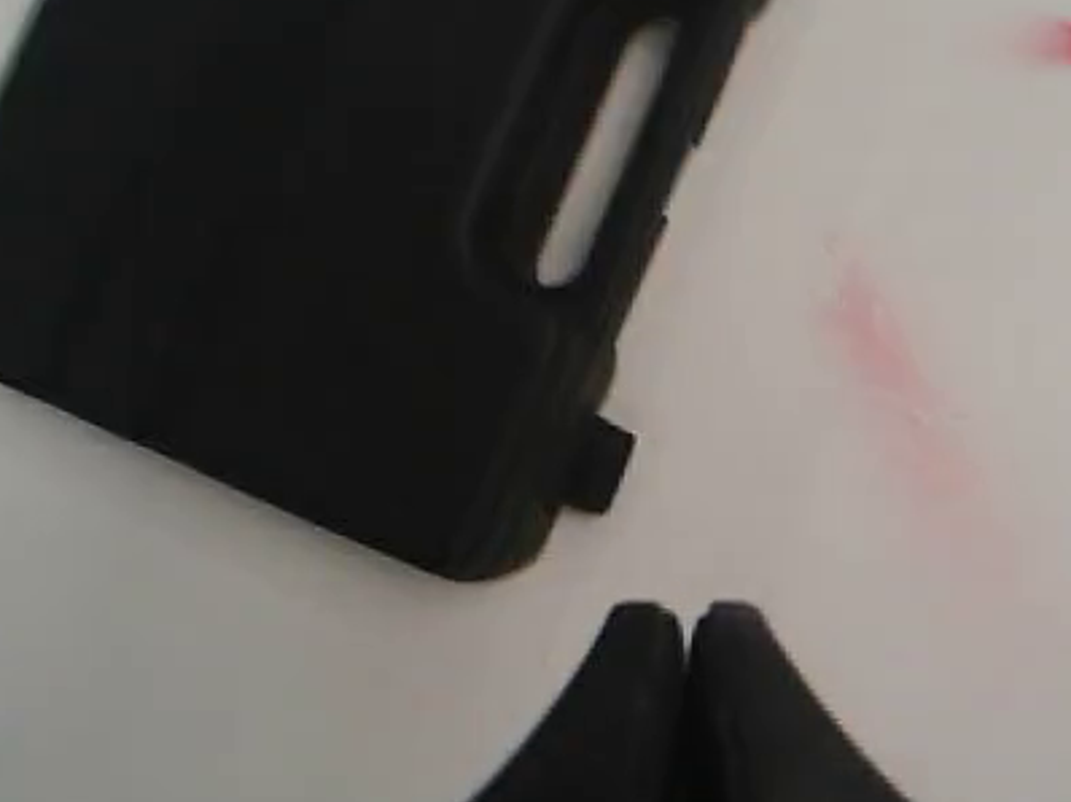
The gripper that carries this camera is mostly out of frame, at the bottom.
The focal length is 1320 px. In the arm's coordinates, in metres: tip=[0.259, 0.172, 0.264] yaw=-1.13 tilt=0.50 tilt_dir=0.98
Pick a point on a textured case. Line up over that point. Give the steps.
Textured case: pixel (248, 216)
Going straight down, the gripper lands at: (906, 580)
Error right in the image ≈ -0.192 m
Error up in the image ≈ 0.104 m
Image right, in the arm's axes = (cos(yaw), sin(yaw)) = (cos(-1.13), sin(-1.13)) = (0.427, -0.904)
Image up, in the arm's axes = (-sin(yaw), cos(yaw)) = (0.904, 0.427)
Move = error right × image right + error up × image up = -0.192 × (0.427, -0.904) + 0.104 × (0.904, 0.427) = (0.012, 0.218) m
Goal = tip + move = (0.259, 0.172) + (0.012, 0.218) = (0.271, 0.390) m
Length of the move = √(0.012² + 0.218²) = 0.218 m
Lined up before the move (within 0.02 m)? 0.218 ≥ 0.02, so no
